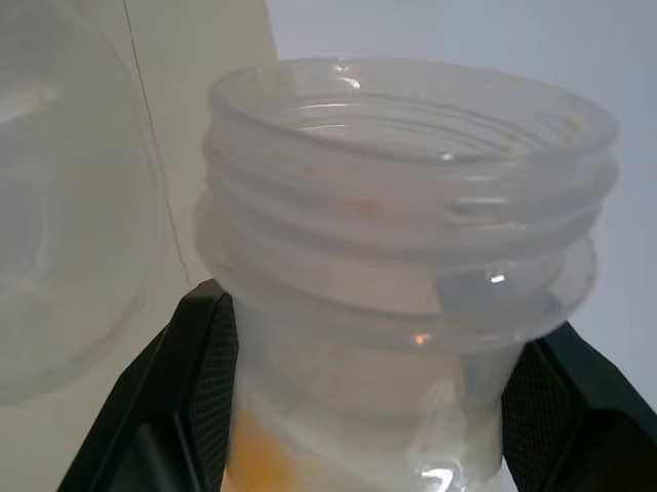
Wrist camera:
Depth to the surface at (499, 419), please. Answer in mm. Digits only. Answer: 74
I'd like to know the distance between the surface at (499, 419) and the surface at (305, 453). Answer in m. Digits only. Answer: 0.04
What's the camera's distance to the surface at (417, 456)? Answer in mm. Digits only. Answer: 70
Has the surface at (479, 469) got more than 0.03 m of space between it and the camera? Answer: yes
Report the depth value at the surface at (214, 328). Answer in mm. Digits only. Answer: 68
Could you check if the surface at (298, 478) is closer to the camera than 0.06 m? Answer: no
